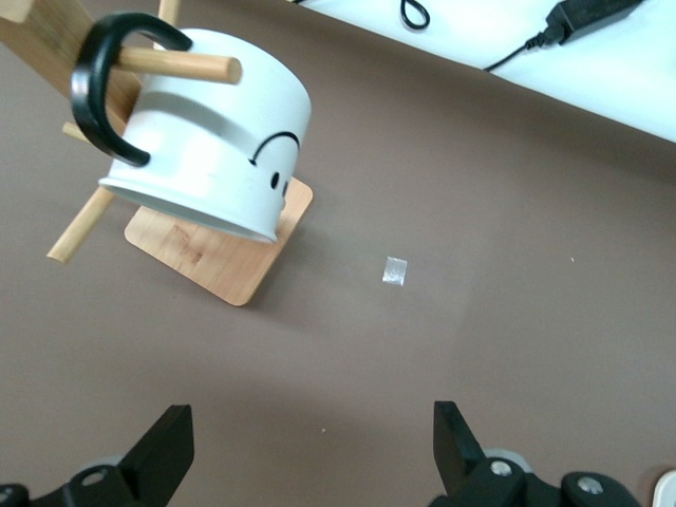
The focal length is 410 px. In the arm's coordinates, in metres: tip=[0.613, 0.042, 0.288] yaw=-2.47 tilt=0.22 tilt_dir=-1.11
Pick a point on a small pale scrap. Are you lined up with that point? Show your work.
Small pale scrap: at (395, 266)
Going straight down, the gripper lands at: (321, 348)
Offset right in the picture ≈ 0.087 m
Offset up in the picture ≈ 0.090 m
Picture right, in the arm's axes = (cos(yaw), sin(yaw)) = (cos(-2.47), sin(-2.47)) = (-0.783, -0.622)
Picture up, in the arm's axes = (-sin(yaw), cos(yaw)) = (0.622, -0.783)
Move = offset right × picture right + offset up × picture up = 0.087 × (-0.783, -0.622) + 0.090 × (0.622, -0.783) = (-0.012, -0.125) m
Goal = tip + move = (0.613, 0.042) + (-0.012, -0.125) = (0.601, -0.083) m
Length of the move = √((-0.012)² + (-0.125)²) = 0.126 m
Lined up (within 0.02 m)? 0.126 ≥ 0.02, so no
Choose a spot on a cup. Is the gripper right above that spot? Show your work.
Cup: at (205, 153)
Going straight down, the gripper lands at: (321, 348)
Offset right in the picture ≈ -0.050 m
Offset up in the picture ≈ 0.112 m
Picture right, in the arm's axes = (cos(yaw), sin(yaw)) = (cos(-2.47), sin(-2.47)) = (-0.783, -0.622)
Picture up, in the arm's axes = (-sin(yaw), cos(yaw)) = (0.622, -0.783)
Move = offset right × picture right + offset up × picture up = -0.050 × (-0.783, -0.622) + 0.112 × (0.622, -0.783) = (0.109, -0.057) m
Goal = tip + move = (0.613, 0.042) + (0.109, -0.057) = (0.722, -0.015) m
Length of the move = √(0.109² + (-0.057)²) = 0.123 m
Lined up (within 0.02 m)? 0.123 ≥ 0.02, so no
